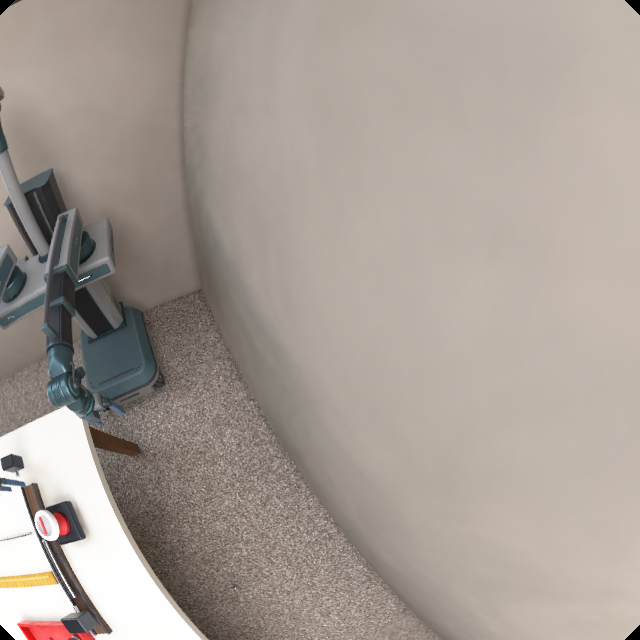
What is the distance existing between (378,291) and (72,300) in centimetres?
75.2

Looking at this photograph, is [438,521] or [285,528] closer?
[438,521]

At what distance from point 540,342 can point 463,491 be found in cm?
26.4

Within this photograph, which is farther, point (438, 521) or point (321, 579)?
point (321, 579)

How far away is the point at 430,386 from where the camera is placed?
29.2 centimetres

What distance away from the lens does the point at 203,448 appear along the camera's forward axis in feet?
4.211

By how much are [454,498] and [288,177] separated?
56.5 cm

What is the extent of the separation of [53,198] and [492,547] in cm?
153.9

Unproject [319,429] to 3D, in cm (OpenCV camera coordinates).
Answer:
(-0.1, 30.7, 70.6)

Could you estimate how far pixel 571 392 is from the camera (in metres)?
0.143

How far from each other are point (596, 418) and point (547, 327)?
0.096 m

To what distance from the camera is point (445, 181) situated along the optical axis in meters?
0.185

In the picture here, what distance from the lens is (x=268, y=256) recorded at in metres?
0.550

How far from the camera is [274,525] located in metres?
1.138

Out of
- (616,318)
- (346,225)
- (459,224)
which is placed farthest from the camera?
(346,225)

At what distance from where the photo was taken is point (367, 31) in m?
0.151

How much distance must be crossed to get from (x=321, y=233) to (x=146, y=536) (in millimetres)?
1712

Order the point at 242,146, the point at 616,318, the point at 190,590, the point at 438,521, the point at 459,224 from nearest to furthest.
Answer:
the point at 616,318, the point at 459,224, the point at 438,521, the point at 242,146, the point at 190,590

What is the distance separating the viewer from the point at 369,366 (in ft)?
1.267

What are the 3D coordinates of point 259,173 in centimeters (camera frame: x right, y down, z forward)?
(-11.6, -28.0, 44.7)

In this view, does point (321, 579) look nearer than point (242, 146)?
No

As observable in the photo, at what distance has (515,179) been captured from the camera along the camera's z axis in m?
0.136

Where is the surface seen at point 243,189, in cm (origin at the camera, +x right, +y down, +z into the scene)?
(-17.3, -29.6, 53.7)
